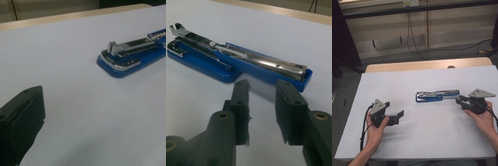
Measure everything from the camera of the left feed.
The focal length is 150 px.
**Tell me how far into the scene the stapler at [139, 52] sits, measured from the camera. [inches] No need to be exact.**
9 in

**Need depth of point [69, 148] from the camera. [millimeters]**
141 mm

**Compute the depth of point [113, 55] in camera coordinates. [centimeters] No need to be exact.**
22 cm

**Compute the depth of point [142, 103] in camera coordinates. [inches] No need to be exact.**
7 in

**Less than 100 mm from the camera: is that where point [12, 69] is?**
no

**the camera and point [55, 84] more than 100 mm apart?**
yes

